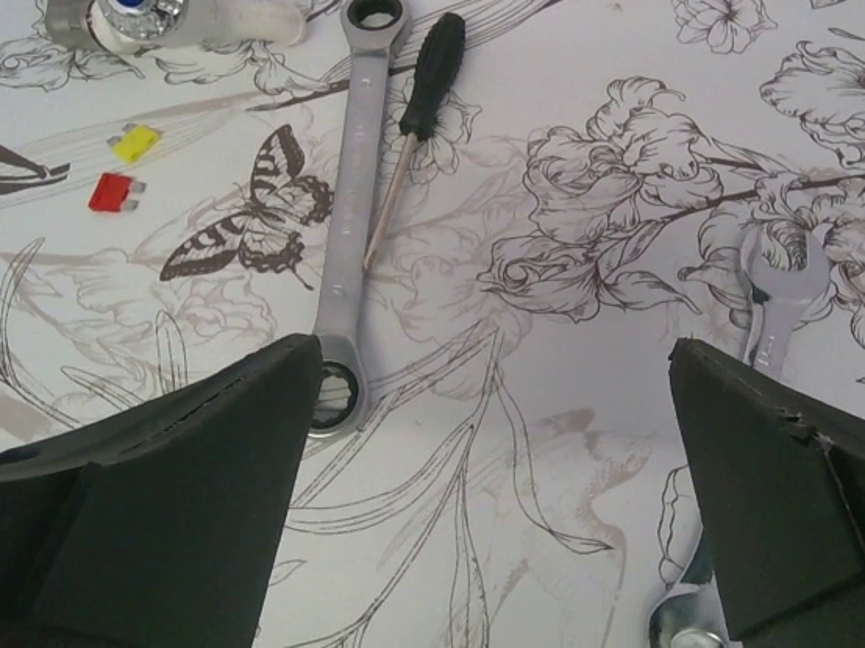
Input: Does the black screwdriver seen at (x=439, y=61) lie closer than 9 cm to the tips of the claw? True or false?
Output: false
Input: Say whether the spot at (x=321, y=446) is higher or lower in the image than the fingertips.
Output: The spot at (x=321, y=446) is lower in the image.
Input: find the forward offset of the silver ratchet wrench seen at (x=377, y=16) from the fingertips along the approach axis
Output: Roughly 9 in.
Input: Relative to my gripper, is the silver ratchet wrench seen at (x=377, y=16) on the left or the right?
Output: I'd say left.
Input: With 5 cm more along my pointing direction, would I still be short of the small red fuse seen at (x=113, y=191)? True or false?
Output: true
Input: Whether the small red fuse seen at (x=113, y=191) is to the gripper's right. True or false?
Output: false
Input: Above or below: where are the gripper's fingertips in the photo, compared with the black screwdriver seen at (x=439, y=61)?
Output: In the photo, the gripper's fingertips are below the black screwdriver seen at (x=439, y=61).
